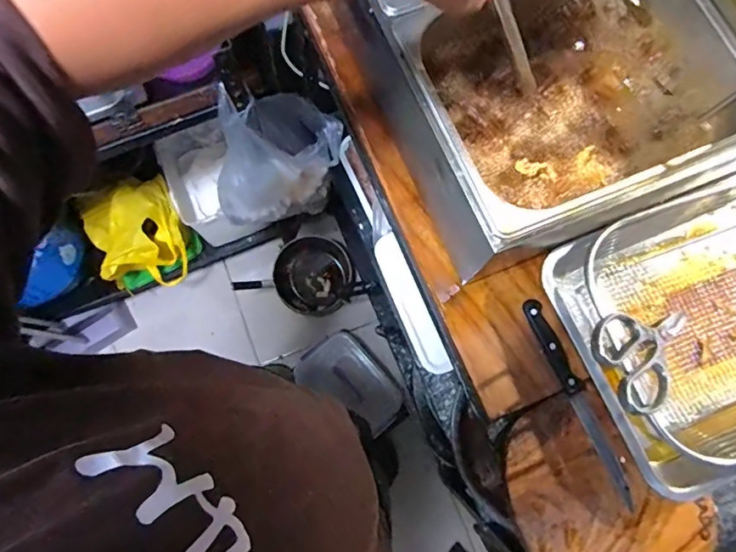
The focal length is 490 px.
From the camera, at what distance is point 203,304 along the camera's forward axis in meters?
1.532

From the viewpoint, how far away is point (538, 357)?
0.592 m

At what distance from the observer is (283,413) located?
18.03 inches

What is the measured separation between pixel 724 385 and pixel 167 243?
116.8 cm

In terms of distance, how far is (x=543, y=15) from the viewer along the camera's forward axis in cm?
55.0

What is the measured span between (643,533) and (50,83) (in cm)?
67.4

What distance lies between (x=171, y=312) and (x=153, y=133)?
82.2 cm

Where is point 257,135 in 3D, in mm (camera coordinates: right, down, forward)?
(-208, -263, 907)

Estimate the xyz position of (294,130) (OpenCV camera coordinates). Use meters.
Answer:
(-0.150, -0.295, 0.985)

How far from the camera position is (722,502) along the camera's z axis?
57.9cm

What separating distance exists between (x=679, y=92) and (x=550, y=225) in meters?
0.258

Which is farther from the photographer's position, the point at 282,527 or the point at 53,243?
the point at 53,243

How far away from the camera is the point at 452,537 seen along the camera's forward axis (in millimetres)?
1433

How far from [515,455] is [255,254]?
1.157 metres

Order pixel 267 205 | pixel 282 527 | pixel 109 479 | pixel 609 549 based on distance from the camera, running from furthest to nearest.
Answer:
pixel 267 205 → pixel 609 549 → pixel 282 527 → pixel 109 479

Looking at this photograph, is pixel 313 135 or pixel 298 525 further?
pixel 313 135

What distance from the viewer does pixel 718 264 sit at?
62.2 cm

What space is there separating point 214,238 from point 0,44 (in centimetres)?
112.2

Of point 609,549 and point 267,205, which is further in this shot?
point 267,205

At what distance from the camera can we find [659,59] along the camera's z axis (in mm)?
580

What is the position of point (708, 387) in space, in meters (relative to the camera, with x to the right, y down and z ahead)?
(0.395, 0.130, 0.585)

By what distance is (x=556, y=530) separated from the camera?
1.786 feet

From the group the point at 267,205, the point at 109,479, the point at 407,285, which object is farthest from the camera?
the point at 267,205
